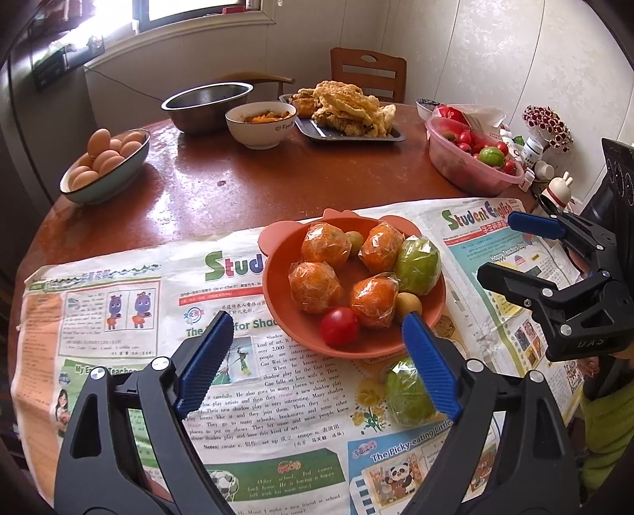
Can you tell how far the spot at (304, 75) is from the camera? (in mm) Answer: 1007 mm
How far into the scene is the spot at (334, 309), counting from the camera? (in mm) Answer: 173 mm
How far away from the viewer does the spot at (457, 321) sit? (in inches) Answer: 8.0 in
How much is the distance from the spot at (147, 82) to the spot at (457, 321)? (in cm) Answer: 130.7 cm
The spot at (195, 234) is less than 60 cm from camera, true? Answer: yes
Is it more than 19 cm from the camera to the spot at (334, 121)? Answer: yes
